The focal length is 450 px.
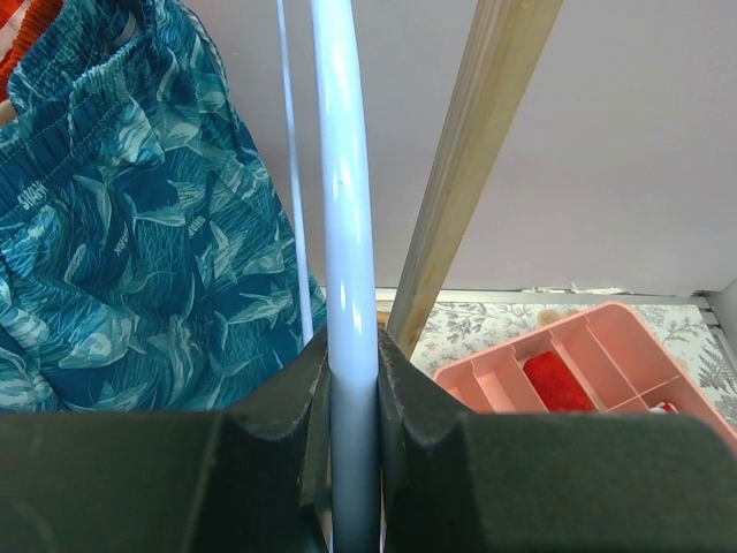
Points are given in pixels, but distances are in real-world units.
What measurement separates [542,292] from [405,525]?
71.8 centimetres

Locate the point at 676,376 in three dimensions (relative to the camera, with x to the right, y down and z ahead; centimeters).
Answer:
(39.4, 11.8, 55.4)

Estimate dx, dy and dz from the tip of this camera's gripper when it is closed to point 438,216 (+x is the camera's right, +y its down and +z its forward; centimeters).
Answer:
(4.2, -5.2, 8.6)

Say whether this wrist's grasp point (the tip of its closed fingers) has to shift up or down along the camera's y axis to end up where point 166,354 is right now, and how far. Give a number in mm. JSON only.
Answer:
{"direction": "down", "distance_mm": 42}

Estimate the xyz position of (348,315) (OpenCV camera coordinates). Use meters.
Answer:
(-0.002, 0.008, 0.100)

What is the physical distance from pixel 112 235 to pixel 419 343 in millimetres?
444

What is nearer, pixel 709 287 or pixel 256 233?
pixel 256 233

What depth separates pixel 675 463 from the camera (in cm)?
3.1

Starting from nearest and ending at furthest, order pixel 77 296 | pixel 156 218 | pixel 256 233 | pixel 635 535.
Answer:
pixel 635 535 < pixel 77 296 < pixel 156 218 < pixel 256 233

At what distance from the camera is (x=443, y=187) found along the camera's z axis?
0.23 meters

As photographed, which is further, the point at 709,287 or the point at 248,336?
the point at 709,287

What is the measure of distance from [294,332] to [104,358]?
0.30 metres

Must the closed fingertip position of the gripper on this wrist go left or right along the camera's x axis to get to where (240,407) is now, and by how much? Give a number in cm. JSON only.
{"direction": "left", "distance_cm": 2.0}

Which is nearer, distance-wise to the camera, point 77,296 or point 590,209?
point 77,296

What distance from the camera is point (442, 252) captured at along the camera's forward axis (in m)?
0.25

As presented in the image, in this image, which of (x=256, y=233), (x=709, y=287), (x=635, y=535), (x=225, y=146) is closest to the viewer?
(x=635, y=535)

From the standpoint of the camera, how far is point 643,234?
0.62 meters

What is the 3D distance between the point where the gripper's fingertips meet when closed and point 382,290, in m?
0.54

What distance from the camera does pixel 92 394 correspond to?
0.27 meters

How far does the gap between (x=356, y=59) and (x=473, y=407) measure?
520mm

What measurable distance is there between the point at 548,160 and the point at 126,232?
43.3 centimetres

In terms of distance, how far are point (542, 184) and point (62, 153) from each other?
48.2cm

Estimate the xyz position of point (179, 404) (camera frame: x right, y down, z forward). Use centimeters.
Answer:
(-16.8, 11.6, 41.9)

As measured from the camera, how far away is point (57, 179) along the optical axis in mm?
243

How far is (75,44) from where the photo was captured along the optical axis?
256 mm

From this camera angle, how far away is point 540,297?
71.3 cm

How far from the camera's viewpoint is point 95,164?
0.27 meters
